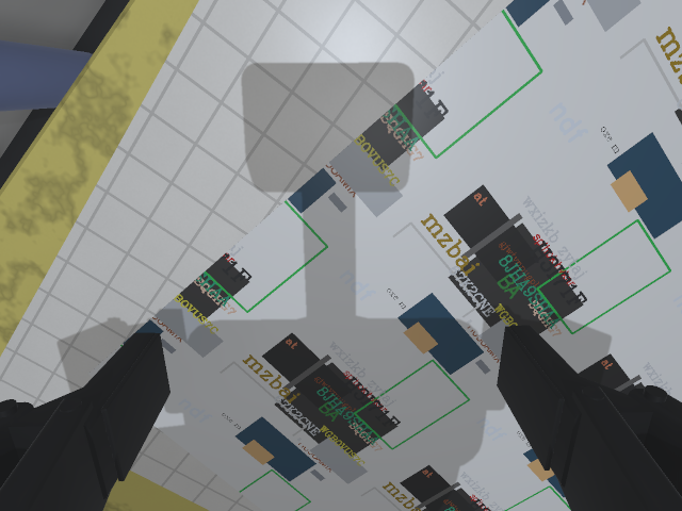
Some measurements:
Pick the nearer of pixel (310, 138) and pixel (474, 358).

Pixel (310, 138)

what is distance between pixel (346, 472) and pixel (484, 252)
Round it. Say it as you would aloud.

Eleven centimetres

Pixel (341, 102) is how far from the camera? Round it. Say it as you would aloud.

Fourteen centimetres

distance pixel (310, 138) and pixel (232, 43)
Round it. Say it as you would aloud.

Four centimetres

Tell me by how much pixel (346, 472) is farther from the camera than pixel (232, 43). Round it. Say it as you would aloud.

Six centimetres

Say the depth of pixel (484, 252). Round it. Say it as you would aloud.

Fifteen centimetres

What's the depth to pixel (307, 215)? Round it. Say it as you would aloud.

Fifteen centimetres

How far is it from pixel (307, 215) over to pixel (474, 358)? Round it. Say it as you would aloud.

Nine centimetres

